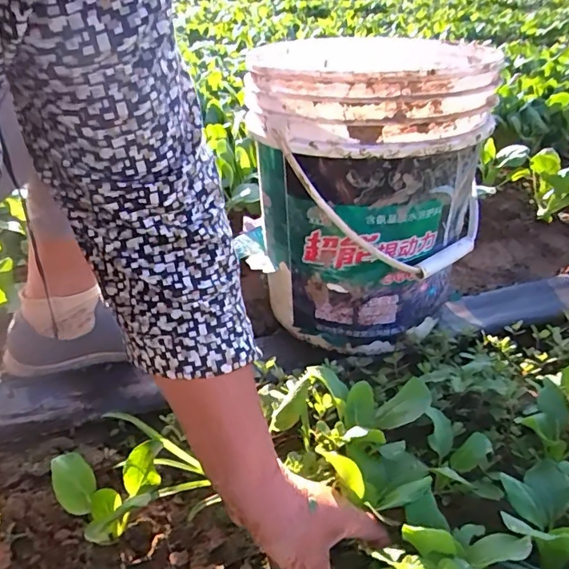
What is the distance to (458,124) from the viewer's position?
0.529 metres

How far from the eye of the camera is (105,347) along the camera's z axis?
65.7 cm

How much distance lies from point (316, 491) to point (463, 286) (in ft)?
1.891

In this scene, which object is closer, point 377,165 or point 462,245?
point 377,165

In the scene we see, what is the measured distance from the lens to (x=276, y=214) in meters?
0.625

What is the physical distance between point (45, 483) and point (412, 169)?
507 millimetres

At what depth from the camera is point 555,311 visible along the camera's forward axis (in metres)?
0.759

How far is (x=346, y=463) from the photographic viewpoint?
40.0 centimetres

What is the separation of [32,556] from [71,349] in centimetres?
26.1

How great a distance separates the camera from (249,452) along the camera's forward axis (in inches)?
14.33

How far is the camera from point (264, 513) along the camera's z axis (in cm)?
35.7

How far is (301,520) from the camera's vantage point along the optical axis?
1.167 feet

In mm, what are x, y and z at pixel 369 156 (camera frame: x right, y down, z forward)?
(88, -133, 513)

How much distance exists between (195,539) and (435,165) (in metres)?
0.459

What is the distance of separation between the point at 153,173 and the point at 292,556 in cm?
28.1

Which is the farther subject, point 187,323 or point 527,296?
point 527,296

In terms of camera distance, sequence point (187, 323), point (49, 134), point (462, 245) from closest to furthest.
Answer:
point (49, 134) < point (187, 323) < point (462, 245)

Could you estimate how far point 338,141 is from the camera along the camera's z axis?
516 millimetres

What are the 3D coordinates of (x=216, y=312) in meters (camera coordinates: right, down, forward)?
(-0.048, 0.019, 0.349)

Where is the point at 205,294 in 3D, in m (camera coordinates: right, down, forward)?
(-0.055, 0.007, 0.345)

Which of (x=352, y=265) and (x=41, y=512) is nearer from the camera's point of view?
(x=41, y=512)

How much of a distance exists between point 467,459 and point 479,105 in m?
0.375

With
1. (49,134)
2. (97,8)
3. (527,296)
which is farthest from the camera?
(527,296)
